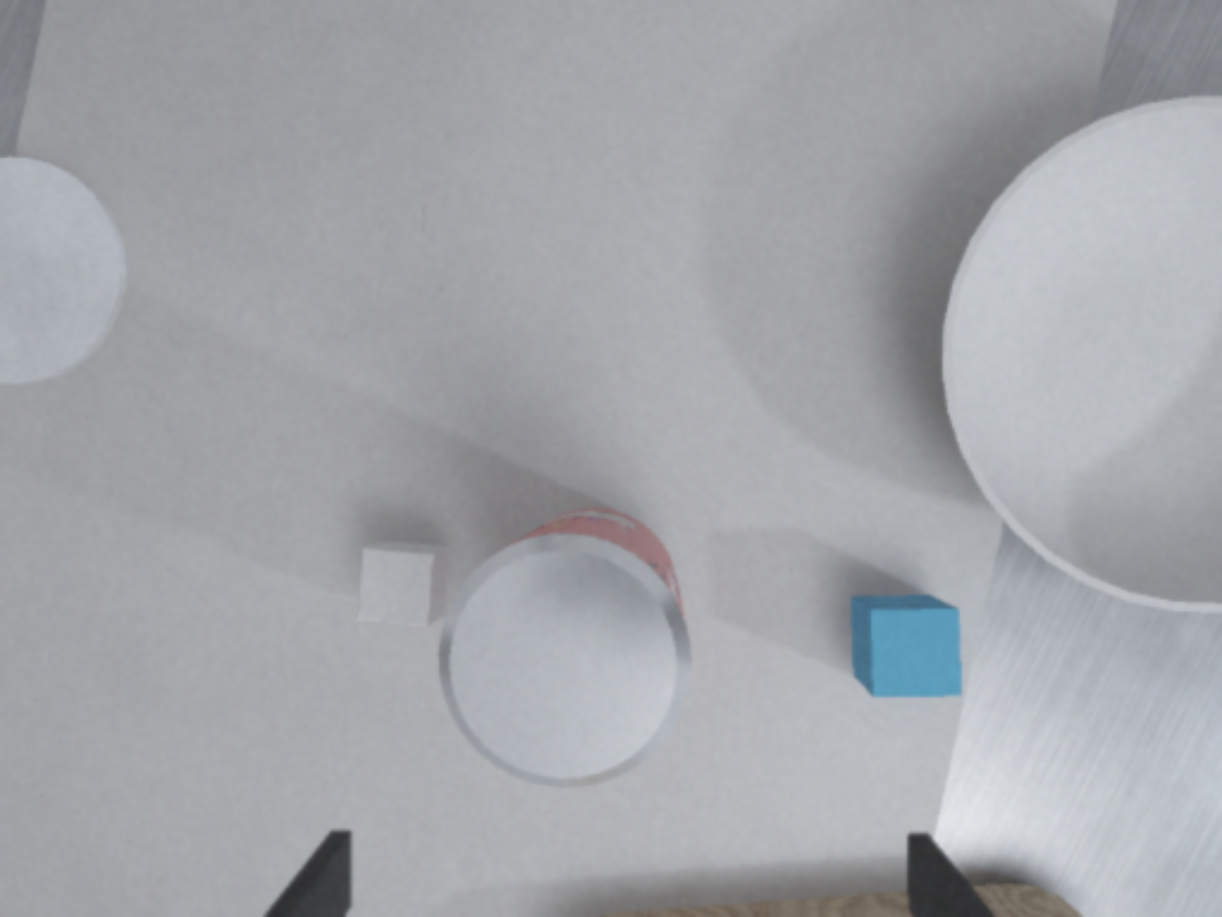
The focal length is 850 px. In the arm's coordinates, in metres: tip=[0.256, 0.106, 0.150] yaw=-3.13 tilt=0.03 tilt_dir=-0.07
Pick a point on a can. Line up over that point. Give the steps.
Can: at (569, 650)
Where the gripper would land: (639, 675)
Offset right in the image ≈ -0.018 m
Offset up in the image ≈ 0.006 m
Image right, in the arm's axes = (cos(yaw), sin(yaw)) = (cos(-3.13), sin(-3.13)) = (-1.000, -0.012)
Image up, in the arm's axes = (-sin(yaw), cos(yaw)) = (0.012, -1.000)
Move = offset right · image right + offset up · image up = -0.018 · (-1.000, -0.012) + 0.006 · (0.012, -1.000) = (0.018, -0.006) m
Target = tip + move = (0.256, 0.106) + (0.018, -0.006) = (0.274, 0.100) m
Length of the move = √(0.018² + (-0.006)²) = 0.019 m
Already lined up (within 0.02 m)? 0.019 < 0.02, so yes
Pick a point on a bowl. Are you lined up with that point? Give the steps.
Bowl: at (1103, 354)
Where the gripper would land: (639, 675)
Offset right in the image ≈ 0.176 m
Offset up in the image ≈ 0.093 m
Image right, in the arm's axes = (cos(yaw), sin(yaw)) = (cos(-3.13), sin(-3.13)) = (-1.000, -0.012)
Image up, in the arm's axes = (-sin(yaw), cos(yaw)) = (0.012, -1.000)
Move = offset right · image right + offset up · image up = 0.176 · (-1.000, -0.012) + 0.093 · (0.012, -1.000) = (-0.175, -0.095) m
Target = tip + move = (0.256, 0.106) + (-0.175, -0.095) = (0.081, 0.011) m
Length of the move = √((-0.175)² + (-0.095)²) = 0.199 m
Lined up (within 0.02 m)? 0.199 ≥ 0.02, so no
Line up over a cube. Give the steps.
Cube: at (905, 645)
Where the gripper would land: (639, 675)
Offset right in the image ≈ 0.093 m
Offset up in the image ≈ -0.013 m, after correcting for the viewing angle (in raw pixels, the point is above the landing spot)
Image right, in the arm's axes = (cos(yaw), sin(yaw)) = (cos(-3.13), sin(-3.13)) = (-1.000, -0.012)
Image up, in the arm's axes = (-sin(yaw), cos(yaw)) = (0.012, -1.000)
Move = offset right · image right + offset up · image up = 0.093 · (-1.000, -0.012) + (-0.013) · (0.012, -1.000) = (-0.093, 0.012) m
Target = tip + move = (0.256, 0.106) + (-0.093, 0.012) = (0.163, 0.118) m
Length of the move = √((-0.093)² + 0.012²) = 0.094 m
Already lined up (within 0.02 m)? 0.094 ≥ 0.02, so no
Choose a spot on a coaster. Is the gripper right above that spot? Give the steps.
Coaster: at (53, 271)
Where the gripper would land: (639, 675)
Offset right in the image ≈ -0.238 m
Offset up in the image ≈ 0.133 m
Image right, in the arm's axes = (cos(yaw), sin(yaw)) = (cos(-3.13), sin(-3.13)) = (-1.000, -0.012)
Image up, in the arm's axes = (-sin(yaw), cos(yaw)) = (0.012, -1.000)
Move = offset right · image right + offset up · image up = -0.238 · (-1.000, -0.012) + 0.133 · (0.012, -1.000) = (0.240, -0.130) m
Target = tip + move = (0.256, 0.106) + (0.240, -0.130) = (0.496, -0.024) m
Length of the move = √(0.240² + (-0.130)²) = 0.273 m
Lined up (within 0.02 m)? 0.273 ≥ 0.02, so no
